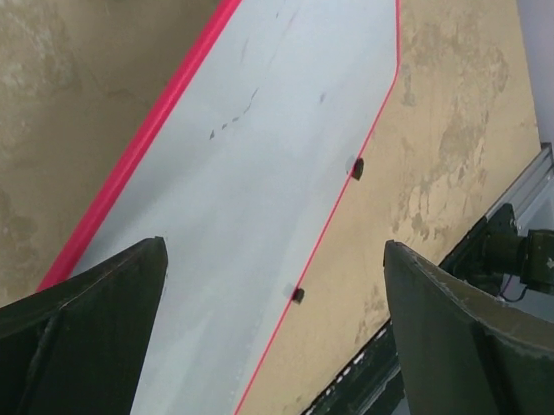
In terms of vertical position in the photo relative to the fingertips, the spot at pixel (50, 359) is further down.
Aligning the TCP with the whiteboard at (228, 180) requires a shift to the left.
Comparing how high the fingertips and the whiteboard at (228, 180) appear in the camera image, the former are lower.
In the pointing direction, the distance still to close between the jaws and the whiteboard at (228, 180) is 76 millimetres.
